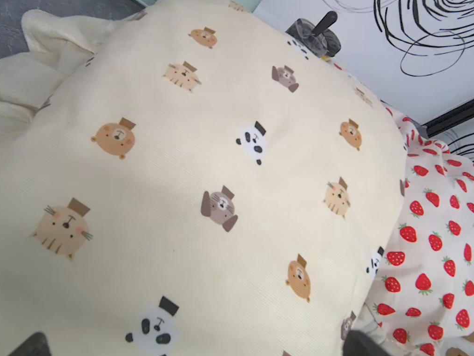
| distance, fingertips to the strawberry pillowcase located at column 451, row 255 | 363 mm |
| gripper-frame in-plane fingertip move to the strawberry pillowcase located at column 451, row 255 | right 273 mm, down 145 mm |
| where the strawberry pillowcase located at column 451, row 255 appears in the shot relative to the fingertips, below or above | above |
